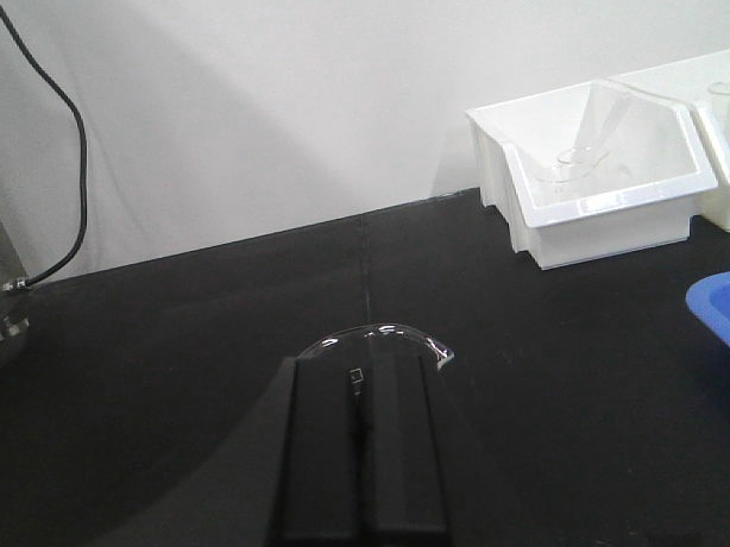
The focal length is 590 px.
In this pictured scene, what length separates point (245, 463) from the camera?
0.08 meters

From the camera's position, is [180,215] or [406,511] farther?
[180,215]

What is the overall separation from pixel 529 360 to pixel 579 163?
13.26 inches

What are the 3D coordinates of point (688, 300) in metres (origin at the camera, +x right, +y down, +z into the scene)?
(0.211, 0.017, 0.390)

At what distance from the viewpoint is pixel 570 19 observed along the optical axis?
69.4cm

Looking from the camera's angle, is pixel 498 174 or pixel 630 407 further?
pixel 498 174

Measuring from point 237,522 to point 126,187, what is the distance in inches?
30.45

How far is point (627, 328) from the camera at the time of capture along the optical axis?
43.1cm

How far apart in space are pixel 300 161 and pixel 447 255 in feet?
0.85

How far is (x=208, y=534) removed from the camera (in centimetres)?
6.6

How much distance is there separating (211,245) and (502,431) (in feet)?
1.78

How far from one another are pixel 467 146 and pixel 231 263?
337mm

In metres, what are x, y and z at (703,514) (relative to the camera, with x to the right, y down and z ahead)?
(0.162, 0.115, 0.290)

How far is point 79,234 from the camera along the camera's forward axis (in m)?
0.72

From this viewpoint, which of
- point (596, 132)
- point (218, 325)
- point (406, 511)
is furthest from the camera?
point (596, 132)

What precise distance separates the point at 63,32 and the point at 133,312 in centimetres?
34.4

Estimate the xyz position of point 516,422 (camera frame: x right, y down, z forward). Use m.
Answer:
(0.094, 0.093, 0.373)

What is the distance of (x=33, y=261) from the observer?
80.5 centimetres

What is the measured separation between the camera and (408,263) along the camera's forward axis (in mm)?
612

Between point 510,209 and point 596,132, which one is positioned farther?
point 596,132

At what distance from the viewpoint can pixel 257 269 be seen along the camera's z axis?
2.269 ft

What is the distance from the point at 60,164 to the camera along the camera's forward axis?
75.0 centimetres

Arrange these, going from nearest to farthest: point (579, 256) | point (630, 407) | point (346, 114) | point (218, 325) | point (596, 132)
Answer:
point (630, 407), point (579, 256), point (218, 325), point (596, 132), point (346, 114)
